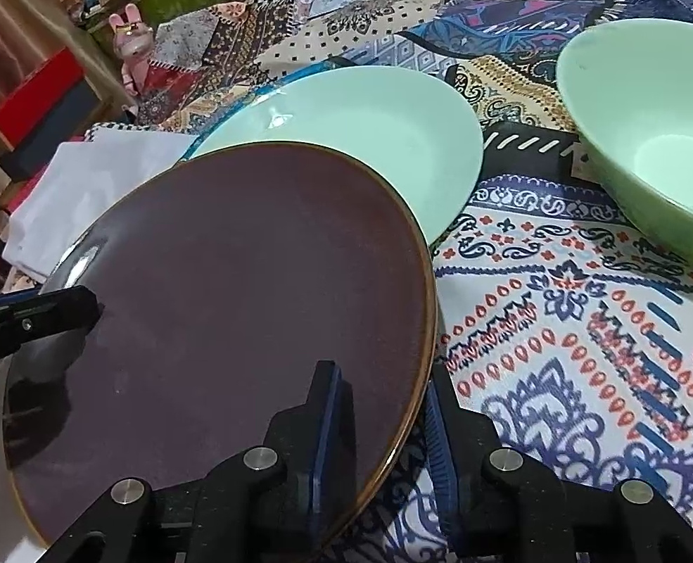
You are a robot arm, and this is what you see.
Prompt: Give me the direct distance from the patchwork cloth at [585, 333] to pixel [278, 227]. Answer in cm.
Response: 12.4cm

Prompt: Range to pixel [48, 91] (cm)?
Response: 74.8cm

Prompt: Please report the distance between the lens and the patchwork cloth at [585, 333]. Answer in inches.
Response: 4.8in

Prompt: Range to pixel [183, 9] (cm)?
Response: 120.6cm

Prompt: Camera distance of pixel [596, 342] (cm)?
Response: 11.9cm

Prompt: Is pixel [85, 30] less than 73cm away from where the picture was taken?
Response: no

